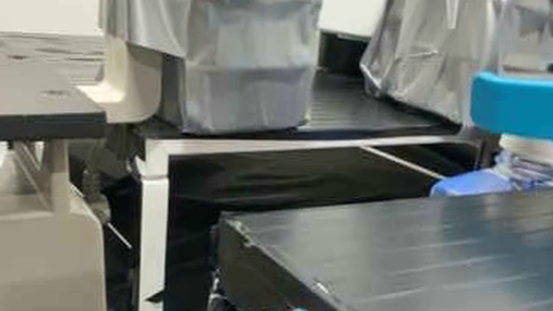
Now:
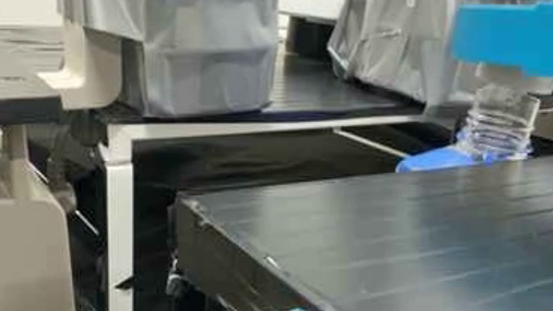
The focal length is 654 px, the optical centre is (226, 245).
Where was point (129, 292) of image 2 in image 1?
[160, 305]
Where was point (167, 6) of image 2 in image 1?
[210, 24]
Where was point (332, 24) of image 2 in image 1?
[365, 41]
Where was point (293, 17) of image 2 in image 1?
[324, 32]
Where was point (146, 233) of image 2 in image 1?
[172, 244]
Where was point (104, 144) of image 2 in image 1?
[141, 159]
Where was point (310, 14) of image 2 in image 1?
[342, 30]
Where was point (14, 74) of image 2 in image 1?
[57, 88]
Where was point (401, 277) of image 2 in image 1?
[454, 308]
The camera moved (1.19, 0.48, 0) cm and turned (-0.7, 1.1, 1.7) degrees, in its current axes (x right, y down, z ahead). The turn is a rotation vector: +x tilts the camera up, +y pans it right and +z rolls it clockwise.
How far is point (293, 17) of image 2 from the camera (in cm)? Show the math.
Same point in image 1: (324, 32)
Lens distortion: small
Corrected for the turn = (324, 32) rotated by (0.7, -1.1, -1.7) degrees = (305, 21)
Disparity in x = 305 - 293 = 12 px
Pixels from centre = 305 - 226 = 79 px
Depth = (focal length * move right - pixels from centre * move ahead) / disparity = (654 * 1.19 - 79 * 0) / 12 = (778.26 - 0) / 12 = 778.26 / 12 = 64.9 cm
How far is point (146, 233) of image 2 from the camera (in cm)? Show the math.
Same point in image 1: (172, 244)
Lens distortion: small
Corrected for the turn = (172, 244) rotated by (0.7, -1.1, -1.7) degrees = (159, 238)
Disparity in x = 159 - 146 = 13 px
Pixels from centre = 159 - 226 = -67 px
Depth = (focal length * move right - pixels from centre * move ahead) / disparity = (654 * 1.19 - (-67) * 0) / 13 = (778.26 - 0) / 13 = 778.26 / 13 = 59.9 cm
